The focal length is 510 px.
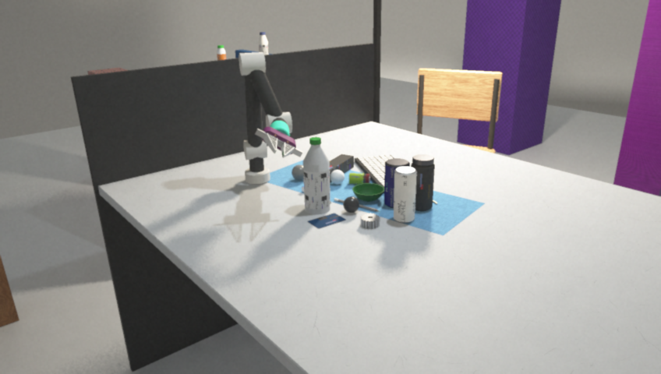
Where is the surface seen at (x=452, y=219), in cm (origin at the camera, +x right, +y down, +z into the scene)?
(30.8, 8.2, 129.1)

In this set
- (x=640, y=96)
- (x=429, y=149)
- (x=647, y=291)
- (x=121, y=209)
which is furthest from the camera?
(x=640, y=96)

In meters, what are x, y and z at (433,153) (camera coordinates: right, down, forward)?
(0.361, -0.119, 1.800)

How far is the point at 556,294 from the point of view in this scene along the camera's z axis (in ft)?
3.19

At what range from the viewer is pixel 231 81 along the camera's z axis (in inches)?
68.99

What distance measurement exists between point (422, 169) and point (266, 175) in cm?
49.7

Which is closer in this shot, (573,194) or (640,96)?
(573,194)

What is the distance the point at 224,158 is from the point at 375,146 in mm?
548

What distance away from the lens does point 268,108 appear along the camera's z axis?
1391 mm

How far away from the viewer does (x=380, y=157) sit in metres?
1.72

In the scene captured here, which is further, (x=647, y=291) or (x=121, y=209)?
(x=121, y=209)

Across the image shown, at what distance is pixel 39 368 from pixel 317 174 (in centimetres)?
134.3

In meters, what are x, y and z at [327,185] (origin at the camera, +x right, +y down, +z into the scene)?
(-0.007, -0.003, 1.323)

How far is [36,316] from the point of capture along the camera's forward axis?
2138 millimetres

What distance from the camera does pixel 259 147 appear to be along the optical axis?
4.969ft

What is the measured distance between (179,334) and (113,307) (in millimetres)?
471

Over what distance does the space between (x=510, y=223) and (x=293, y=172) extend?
642 millimetres

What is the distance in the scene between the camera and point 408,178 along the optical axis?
1.23 meters

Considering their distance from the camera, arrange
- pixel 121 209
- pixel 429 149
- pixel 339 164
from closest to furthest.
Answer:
pixel 121 209, pixel 339 164, pixel 429 149

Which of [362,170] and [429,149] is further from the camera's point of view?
[429,149]

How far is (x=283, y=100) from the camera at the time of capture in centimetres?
190.8

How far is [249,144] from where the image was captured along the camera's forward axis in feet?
4.96

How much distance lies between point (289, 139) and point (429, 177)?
36.9 centimetres
